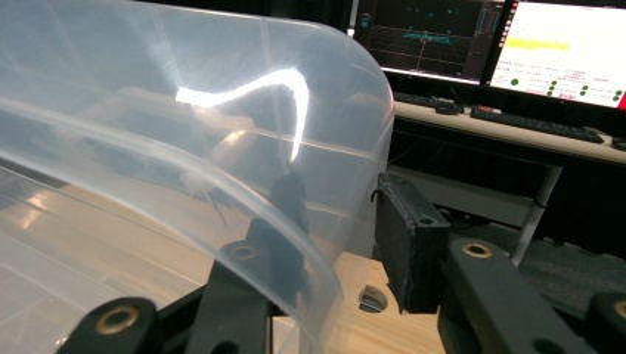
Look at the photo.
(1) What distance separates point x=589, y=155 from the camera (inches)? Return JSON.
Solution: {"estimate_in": 37.0}
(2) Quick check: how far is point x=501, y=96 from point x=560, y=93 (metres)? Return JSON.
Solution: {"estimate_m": 0.217}
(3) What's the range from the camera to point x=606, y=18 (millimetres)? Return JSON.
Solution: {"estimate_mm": 1184}
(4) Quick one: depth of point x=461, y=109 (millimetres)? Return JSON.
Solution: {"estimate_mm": 1318}
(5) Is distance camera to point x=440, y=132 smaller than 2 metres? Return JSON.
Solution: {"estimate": true}
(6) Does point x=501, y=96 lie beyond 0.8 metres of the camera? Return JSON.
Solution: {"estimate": true}
